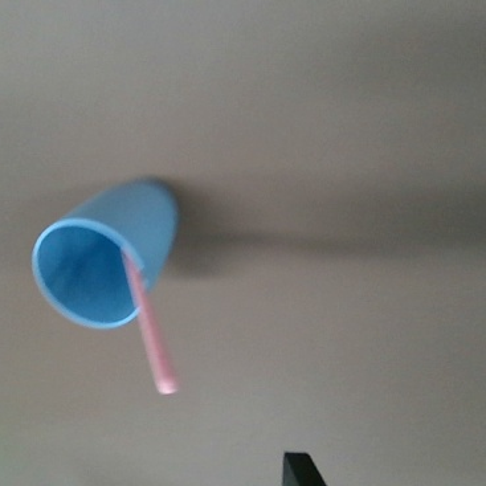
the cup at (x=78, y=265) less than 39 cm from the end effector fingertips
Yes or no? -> yes
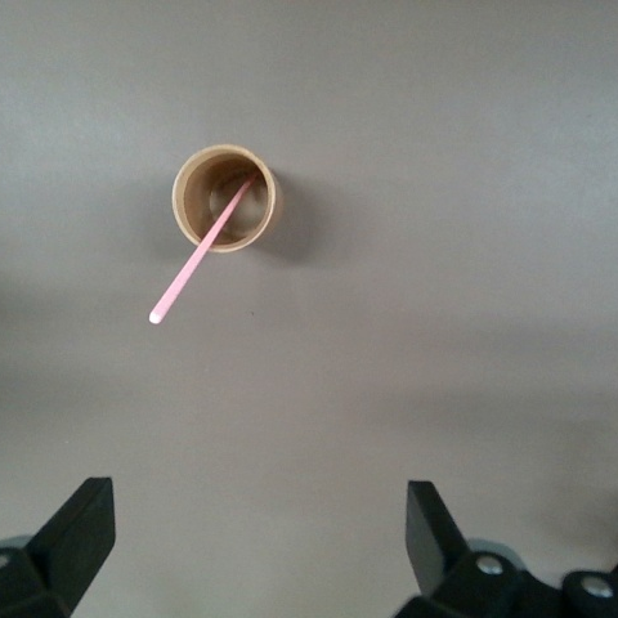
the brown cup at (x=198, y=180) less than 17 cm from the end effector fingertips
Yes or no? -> no
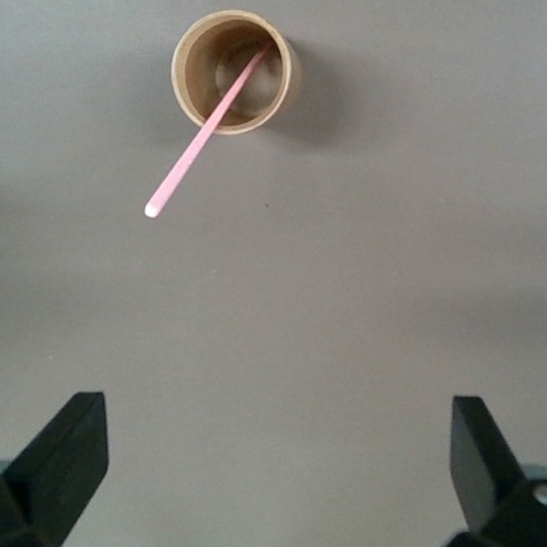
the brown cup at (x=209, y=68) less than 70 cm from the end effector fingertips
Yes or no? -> yes
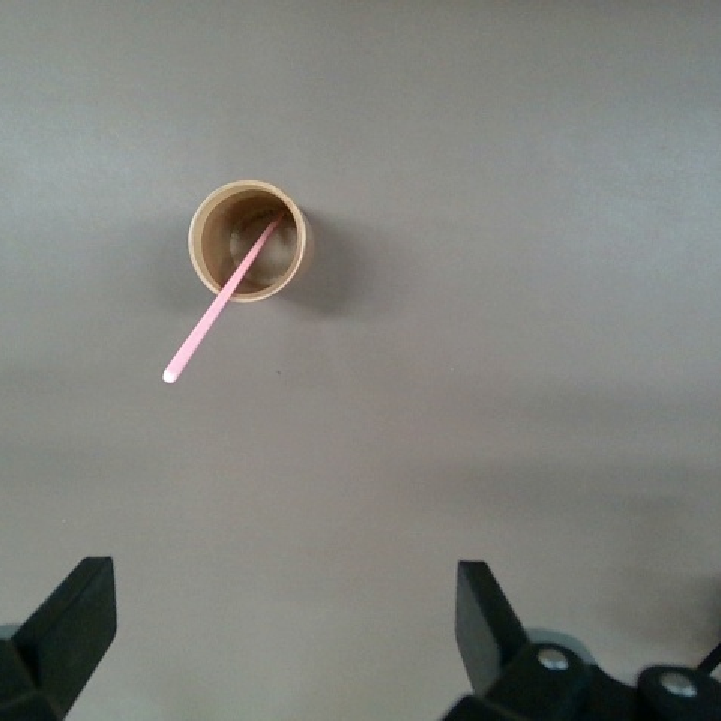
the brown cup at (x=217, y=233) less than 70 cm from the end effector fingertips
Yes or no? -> yes
